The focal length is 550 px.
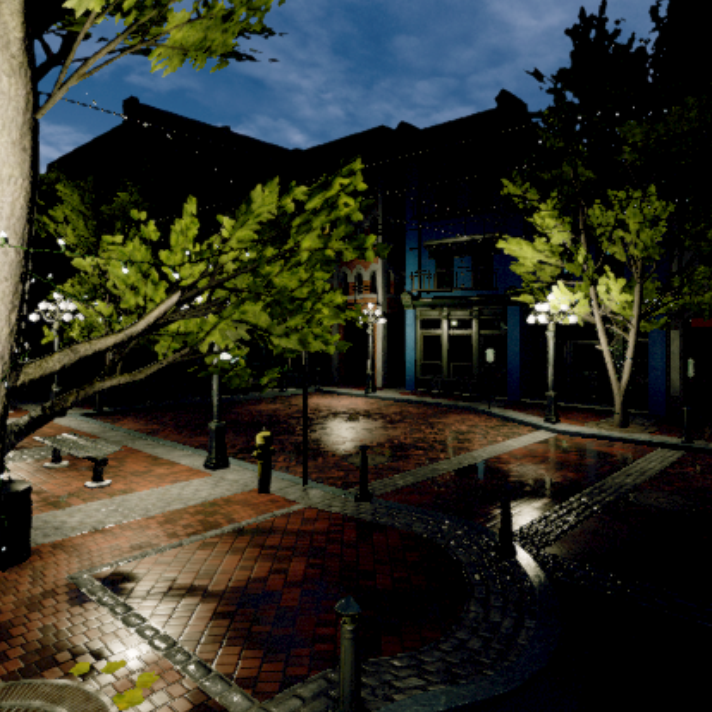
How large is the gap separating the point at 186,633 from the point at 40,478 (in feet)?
21.9

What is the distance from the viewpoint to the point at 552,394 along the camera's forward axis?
15289mm

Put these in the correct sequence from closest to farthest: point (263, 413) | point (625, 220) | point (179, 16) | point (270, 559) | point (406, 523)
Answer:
point (179, 16) < point (270, 559) < point (406, 523) < point (625, 220) < point (263, 413)

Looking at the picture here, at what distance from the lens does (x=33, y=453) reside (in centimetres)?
1242

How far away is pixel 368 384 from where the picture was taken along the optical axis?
22582 millimetres

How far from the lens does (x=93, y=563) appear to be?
6772 millimetres

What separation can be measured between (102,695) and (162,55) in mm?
4522

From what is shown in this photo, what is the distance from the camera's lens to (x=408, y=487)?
9.91m

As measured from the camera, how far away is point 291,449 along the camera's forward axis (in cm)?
1310

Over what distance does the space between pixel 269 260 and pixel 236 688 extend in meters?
3.22

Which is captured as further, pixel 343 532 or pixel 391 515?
pixel 391 515

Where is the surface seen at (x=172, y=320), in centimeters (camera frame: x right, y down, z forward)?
(-120, -24, 373)

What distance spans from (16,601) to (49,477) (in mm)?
5114

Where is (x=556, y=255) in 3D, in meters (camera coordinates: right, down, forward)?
(5.57, -2.80, 14.71)

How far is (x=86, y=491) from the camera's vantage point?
9651 millimetres

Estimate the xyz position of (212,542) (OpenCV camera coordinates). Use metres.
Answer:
(-1.79, 2.34, 7.30)

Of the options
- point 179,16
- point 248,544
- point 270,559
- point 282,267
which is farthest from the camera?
point 248,544

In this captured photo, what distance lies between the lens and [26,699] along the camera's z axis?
14.2ft

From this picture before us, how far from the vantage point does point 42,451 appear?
12574 millimetres

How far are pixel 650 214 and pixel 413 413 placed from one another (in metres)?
9.28

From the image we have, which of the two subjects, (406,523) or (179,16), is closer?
(179,16)

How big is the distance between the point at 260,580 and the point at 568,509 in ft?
16.3

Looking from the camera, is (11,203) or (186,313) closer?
(11,203)
